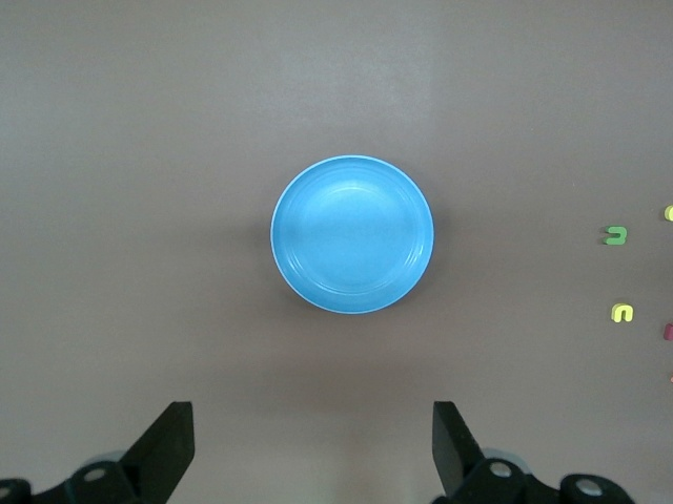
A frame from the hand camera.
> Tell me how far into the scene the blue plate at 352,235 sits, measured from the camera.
511 millimetres
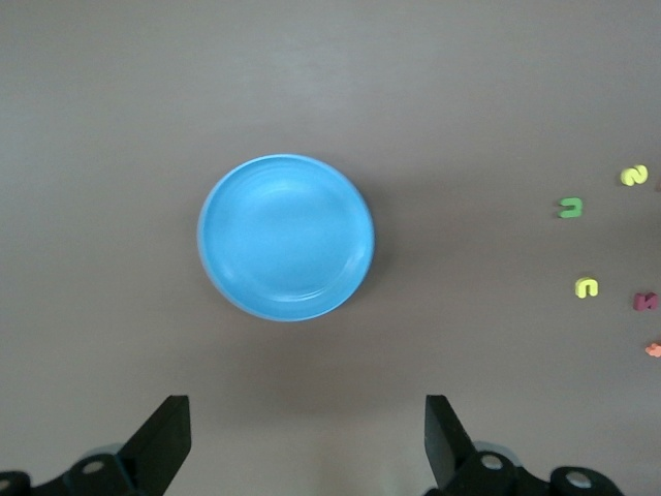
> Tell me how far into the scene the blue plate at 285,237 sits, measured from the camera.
473 millimetres
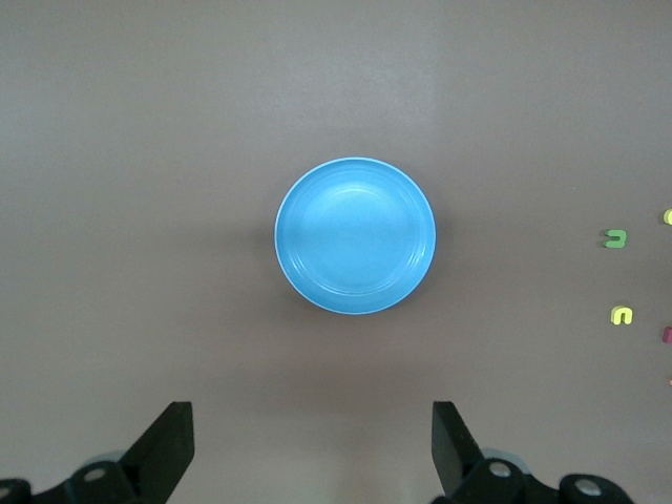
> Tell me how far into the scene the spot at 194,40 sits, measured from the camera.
466 millimetres
